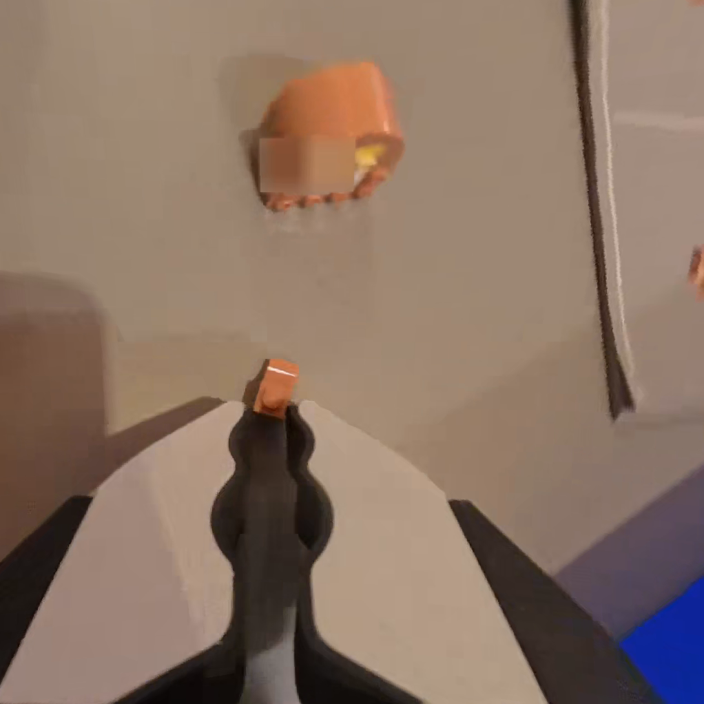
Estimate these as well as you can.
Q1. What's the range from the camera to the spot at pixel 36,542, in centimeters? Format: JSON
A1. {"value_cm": 7.5}

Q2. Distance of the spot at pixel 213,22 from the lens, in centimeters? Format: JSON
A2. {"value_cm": 16.2}

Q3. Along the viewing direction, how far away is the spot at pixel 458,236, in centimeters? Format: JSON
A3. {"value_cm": 18.1}

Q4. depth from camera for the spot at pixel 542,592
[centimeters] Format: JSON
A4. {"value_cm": 7.9}

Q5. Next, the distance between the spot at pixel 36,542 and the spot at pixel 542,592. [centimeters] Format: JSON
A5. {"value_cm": 7.5}

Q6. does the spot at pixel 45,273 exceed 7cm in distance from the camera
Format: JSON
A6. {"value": true}

